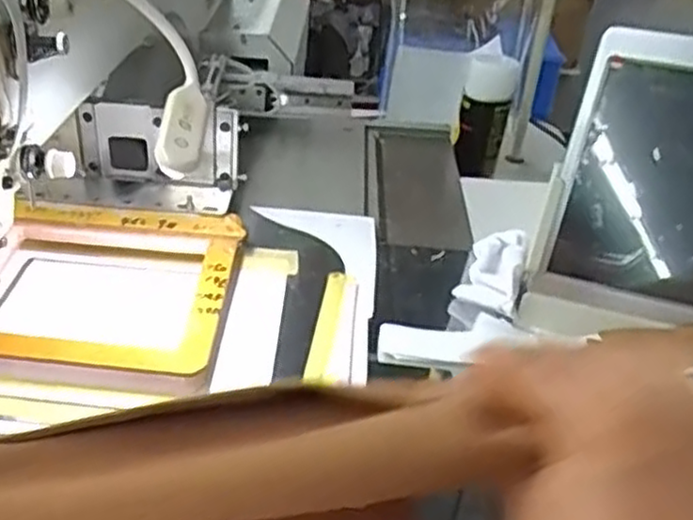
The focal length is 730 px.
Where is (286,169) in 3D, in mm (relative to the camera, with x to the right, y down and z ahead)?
(-76, -108, 902)

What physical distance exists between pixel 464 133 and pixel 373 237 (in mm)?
332

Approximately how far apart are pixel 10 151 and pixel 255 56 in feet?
1.74

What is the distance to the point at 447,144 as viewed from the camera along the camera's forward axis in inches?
39.55

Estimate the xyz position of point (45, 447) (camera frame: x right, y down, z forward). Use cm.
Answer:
(-9.9, 6.1, 22.5)

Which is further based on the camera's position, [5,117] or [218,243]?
[218,243]

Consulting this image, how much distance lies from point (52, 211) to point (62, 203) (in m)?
0.02

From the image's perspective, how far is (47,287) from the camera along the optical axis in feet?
2.16

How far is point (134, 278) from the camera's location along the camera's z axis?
2.196 ft

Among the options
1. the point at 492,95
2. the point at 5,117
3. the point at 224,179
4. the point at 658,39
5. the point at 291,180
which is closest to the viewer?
the point at 5,117

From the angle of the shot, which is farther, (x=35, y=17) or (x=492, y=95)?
(x=492, y=95)

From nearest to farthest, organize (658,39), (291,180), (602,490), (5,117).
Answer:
(602,490) → (5,117) → (658,39) → (291,180)

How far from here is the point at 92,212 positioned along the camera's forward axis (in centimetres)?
66.1

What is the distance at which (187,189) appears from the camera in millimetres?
696

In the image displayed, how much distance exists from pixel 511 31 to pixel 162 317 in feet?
2.31

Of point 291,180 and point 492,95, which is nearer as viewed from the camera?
point 291,180

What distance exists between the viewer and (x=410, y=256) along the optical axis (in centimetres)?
72.6

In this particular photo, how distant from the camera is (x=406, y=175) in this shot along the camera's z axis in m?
1.00

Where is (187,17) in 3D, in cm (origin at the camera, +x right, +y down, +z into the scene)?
(-19.8, -29.6, 91.3)

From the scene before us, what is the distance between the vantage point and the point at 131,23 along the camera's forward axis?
66.8 centimetres

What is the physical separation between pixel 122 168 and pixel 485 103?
49.0cm

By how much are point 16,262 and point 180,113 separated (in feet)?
0.87

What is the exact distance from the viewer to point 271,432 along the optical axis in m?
0.24
